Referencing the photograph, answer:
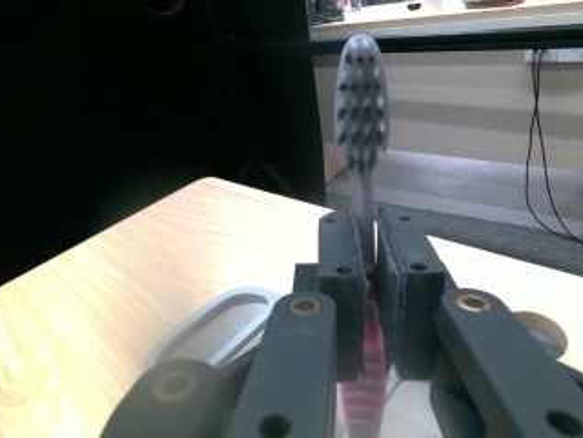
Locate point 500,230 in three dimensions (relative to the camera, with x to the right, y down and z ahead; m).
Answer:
(0.800, 0.046, 1.445)

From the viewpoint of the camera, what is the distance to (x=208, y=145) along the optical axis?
164.0cm

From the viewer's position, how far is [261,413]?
49 mm

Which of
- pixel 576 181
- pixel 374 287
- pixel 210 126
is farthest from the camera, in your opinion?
pixel 210 126

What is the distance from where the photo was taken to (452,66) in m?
1.311

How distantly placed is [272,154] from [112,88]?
610 millimetres

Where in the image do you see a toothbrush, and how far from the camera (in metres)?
(361, 101), 0.091 metres

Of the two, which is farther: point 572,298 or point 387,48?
point 387,48

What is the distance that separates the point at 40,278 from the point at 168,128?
1065 millimetres

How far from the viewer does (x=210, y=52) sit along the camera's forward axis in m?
1.486

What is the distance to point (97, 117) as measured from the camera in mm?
1332

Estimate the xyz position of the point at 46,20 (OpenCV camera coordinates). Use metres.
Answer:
(-0.692, -0.563, 1.190)

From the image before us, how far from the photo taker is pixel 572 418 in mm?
44

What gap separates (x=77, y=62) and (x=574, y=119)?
153.3cm

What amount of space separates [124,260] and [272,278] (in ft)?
0.712

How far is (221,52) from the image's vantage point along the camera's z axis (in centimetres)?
144.6

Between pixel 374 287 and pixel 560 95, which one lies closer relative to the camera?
pixel 374 287

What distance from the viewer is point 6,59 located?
1145 mm
